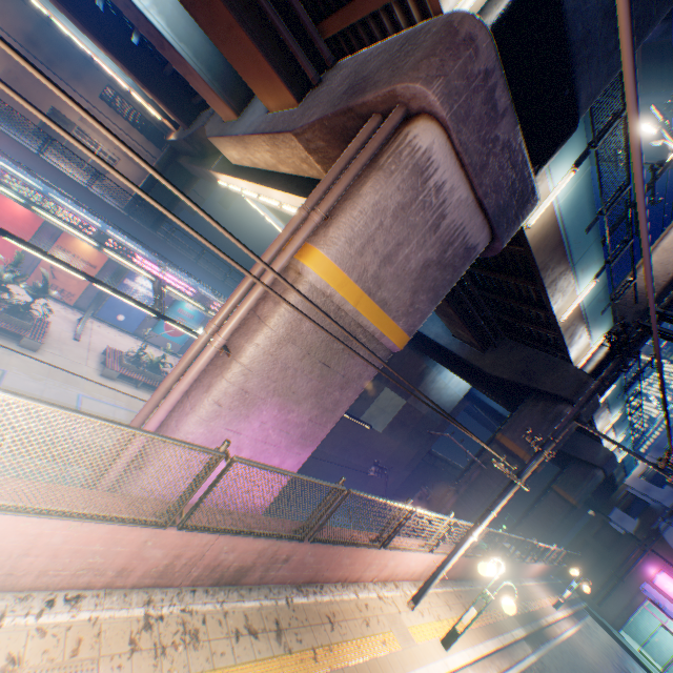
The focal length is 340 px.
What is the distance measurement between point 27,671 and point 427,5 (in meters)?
10.2

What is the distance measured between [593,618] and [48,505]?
31.8 metres

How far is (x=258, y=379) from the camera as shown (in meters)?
5.92

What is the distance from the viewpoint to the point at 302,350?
6129 mm

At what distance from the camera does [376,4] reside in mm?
6047

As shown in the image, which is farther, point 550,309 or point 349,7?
point 550,309

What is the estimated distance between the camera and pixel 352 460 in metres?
24.9

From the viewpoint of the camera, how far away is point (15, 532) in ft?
10.7

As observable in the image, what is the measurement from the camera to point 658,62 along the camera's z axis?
16594 millimetres

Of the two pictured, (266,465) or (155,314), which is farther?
(155,314)

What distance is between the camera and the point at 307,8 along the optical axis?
736cm

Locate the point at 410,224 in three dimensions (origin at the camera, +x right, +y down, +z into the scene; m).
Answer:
(1.33, -2.00, 6.02)

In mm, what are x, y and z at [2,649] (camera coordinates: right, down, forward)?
(-3145, 2947, 3170)

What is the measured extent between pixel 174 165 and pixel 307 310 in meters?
30.6

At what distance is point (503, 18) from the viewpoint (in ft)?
17.4

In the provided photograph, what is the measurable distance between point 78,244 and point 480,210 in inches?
940

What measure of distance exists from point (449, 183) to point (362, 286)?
2422 millimetres

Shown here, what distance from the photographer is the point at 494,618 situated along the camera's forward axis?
1110cm

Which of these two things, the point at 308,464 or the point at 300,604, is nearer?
the point at 300,604

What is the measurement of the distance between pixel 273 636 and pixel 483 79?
933 centimetres

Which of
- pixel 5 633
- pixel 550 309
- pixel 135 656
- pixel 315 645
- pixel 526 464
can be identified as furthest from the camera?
pixel 550 309

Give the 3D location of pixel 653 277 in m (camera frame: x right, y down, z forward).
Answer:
(13.85, -2.59, 14.70)

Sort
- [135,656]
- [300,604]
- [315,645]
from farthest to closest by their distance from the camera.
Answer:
[300,604], [315,645], [135,656]
